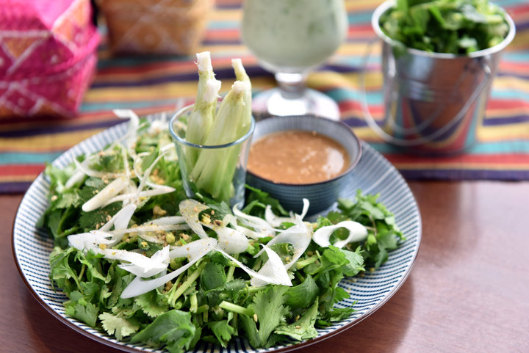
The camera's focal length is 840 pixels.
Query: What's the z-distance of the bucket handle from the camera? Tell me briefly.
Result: About 0.660 meters.
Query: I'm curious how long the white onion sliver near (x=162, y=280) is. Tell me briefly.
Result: Roughly 0.062 meters at its longest.
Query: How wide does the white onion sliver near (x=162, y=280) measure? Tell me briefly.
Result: 0.015 meters, roughly.
